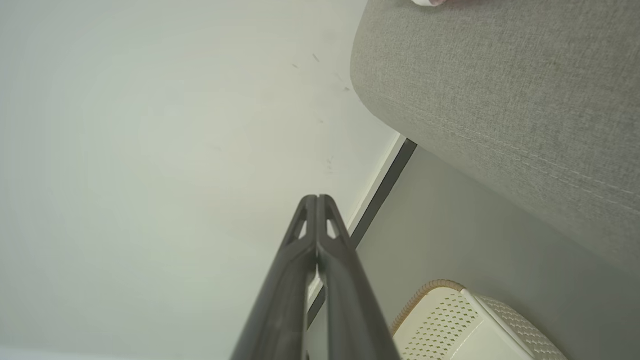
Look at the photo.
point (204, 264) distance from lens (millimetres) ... 771
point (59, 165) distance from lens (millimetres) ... 582
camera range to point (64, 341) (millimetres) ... 805
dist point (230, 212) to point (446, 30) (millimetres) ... 629
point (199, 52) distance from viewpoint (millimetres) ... 543
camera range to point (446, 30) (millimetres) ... 230
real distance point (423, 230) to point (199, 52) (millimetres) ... 622
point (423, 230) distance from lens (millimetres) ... 644
